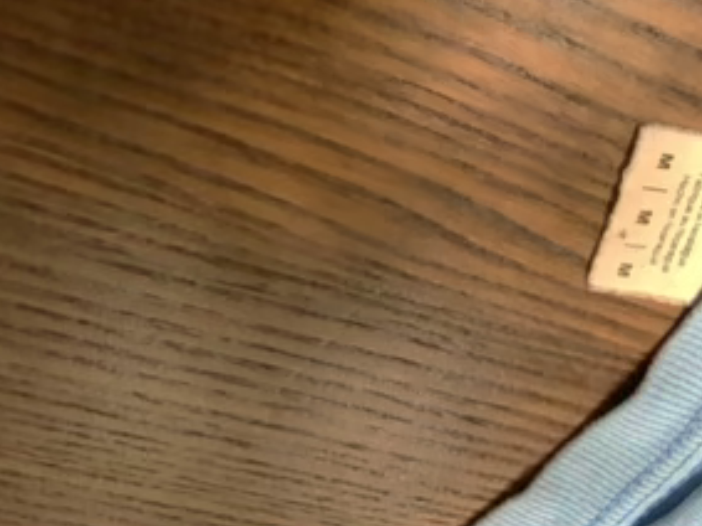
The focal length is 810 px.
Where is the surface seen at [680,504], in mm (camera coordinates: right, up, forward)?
(61, -45, 139)

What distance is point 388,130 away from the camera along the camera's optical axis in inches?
4.42

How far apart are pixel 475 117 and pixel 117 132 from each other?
0.05 metres

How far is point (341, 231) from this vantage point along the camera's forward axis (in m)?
0.12

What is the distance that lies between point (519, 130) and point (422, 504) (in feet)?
0.23

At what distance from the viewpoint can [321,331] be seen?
126 mm

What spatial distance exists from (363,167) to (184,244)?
1.10 inches

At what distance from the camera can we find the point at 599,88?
4.28 inches

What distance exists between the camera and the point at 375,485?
0.14m

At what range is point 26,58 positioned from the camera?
110 millimetres

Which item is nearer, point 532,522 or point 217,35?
point 217,35

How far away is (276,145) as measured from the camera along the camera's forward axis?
0.11m

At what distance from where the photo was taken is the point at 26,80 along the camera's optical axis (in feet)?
0.36

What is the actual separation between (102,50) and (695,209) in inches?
3.32

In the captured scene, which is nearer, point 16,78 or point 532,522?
point 16,78

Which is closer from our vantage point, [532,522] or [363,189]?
[363,189]

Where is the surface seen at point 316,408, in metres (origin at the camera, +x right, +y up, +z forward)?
(-0.005, -0.024, 0.132)

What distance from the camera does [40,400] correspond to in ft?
0.43

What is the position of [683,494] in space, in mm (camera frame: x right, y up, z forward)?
(61, -42, 138)

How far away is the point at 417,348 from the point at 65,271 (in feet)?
0.17

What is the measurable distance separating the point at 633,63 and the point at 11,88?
0.267 ft
